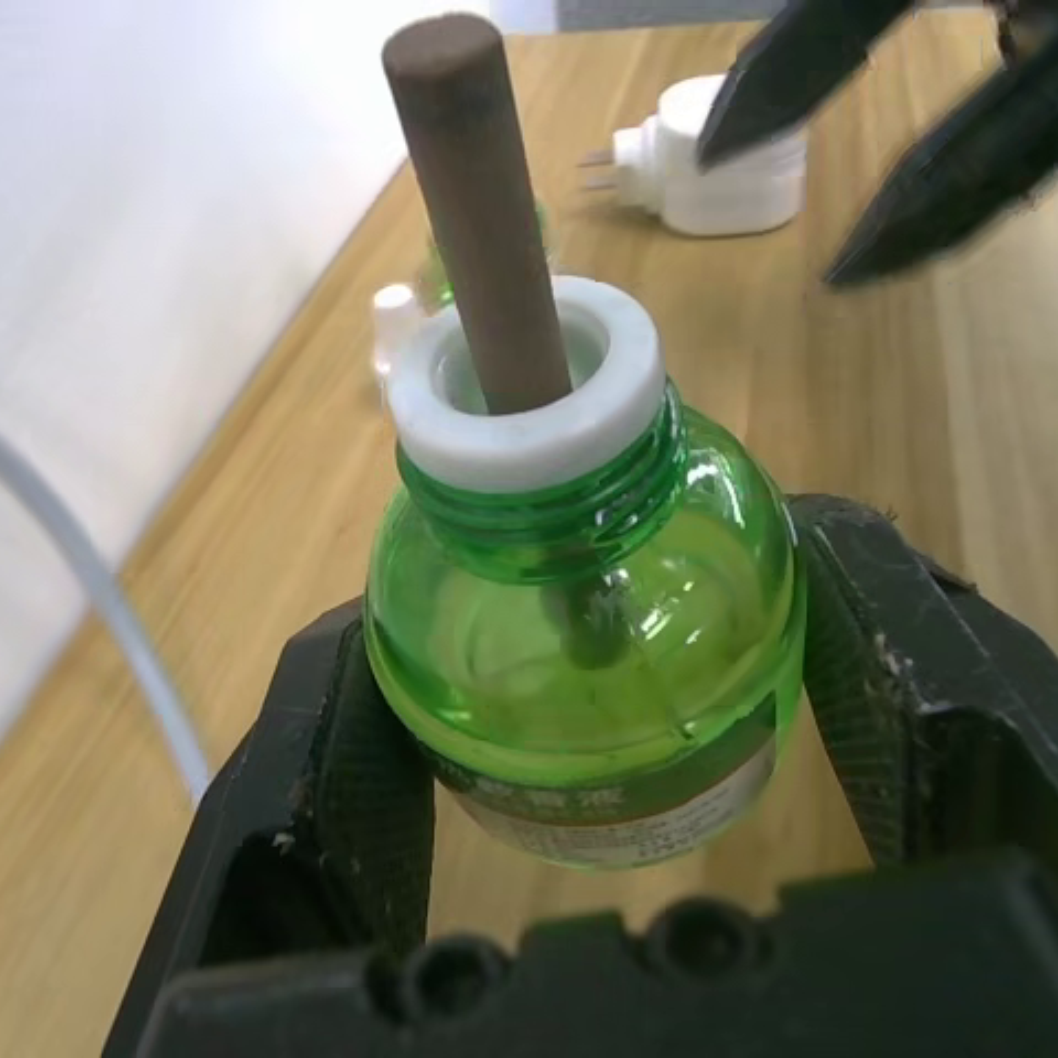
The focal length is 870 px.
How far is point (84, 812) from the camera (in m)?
0.192
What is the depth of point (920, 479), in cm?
24.9
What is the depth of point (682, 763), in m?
0.076
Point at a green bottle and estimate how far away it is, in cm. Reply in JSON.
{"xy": [585, 578], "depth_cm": 7.3}
